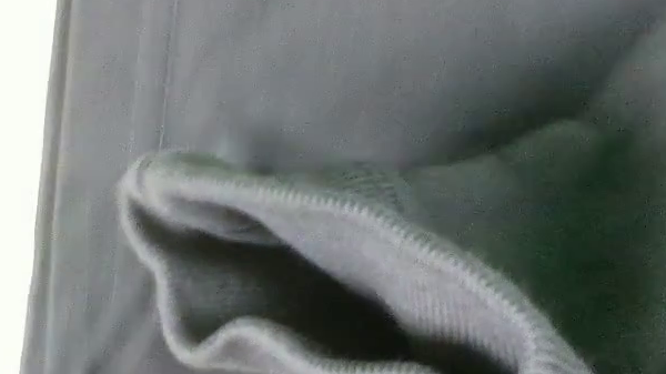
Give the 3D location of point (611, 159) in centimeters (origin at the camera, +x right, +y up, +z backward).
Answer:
(5.3, 0.5, -20.4)

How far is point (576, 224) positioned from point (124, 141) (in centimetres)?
9.0

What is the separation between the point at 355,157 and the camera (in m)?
0.200

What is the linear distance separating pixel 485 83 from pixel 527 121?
0.012 m

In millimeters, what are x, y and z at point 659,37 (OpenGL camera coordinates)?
(63, 29, -209)

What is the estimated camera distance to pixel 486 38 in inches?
8.00

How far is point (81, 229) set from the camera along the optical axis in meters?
0.205

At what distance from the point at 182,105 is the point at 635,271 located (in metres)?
0.093

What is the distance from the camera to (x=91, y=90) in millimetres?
203

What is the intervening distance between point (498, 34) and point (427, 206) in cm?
3.7

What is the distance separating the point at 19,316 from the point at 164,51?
6.5 centimetres

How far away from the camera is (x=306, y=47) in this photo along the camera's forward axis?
0.202 metres

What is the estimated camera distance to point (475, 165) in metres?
0.200

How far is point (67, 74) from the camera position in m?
0.203

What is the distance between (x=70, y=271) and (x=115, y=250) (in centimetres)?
1.1

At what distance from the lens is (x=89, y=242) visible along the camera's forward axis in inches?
8.07

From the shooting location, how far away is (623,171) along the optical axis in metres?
0.203

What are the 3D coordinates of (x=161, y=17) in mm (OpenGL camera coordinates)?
(-34, 34, -202)
